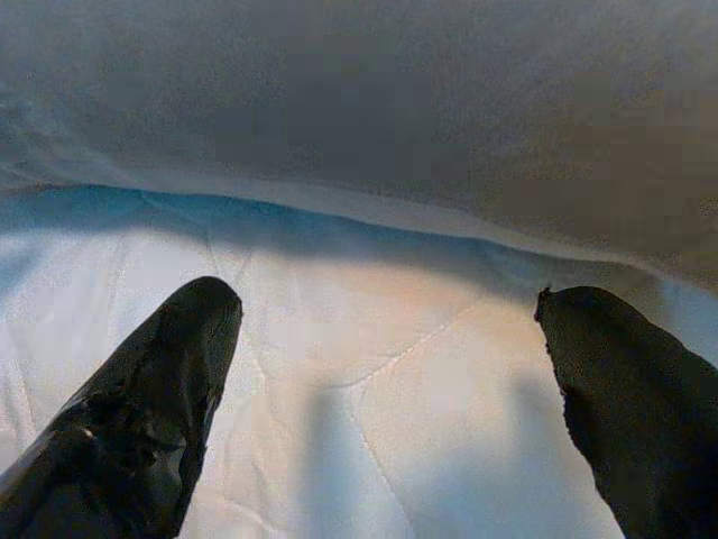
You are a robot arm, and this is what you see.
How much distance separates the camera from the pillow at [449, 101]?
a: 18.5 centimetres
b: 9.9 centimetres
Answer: b
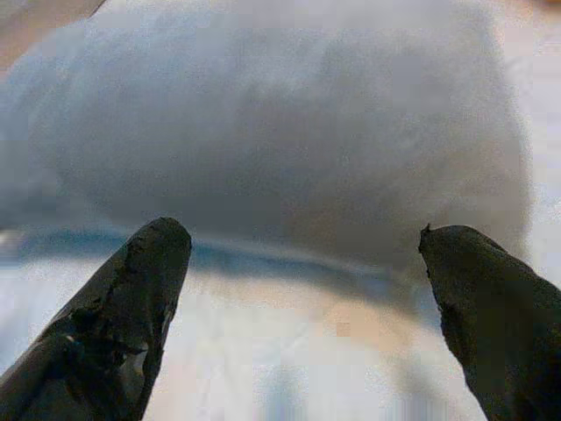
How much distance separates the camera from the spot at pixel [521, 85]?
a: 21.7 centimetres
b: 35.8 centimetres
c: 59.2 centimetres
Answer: b
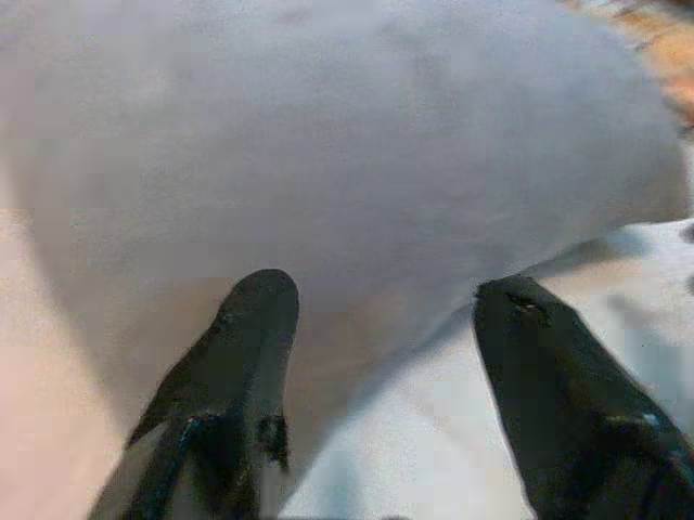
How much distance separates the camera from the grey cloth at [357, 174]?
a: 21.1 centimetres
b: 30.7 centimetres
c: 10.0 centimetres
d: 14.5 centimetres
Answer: d
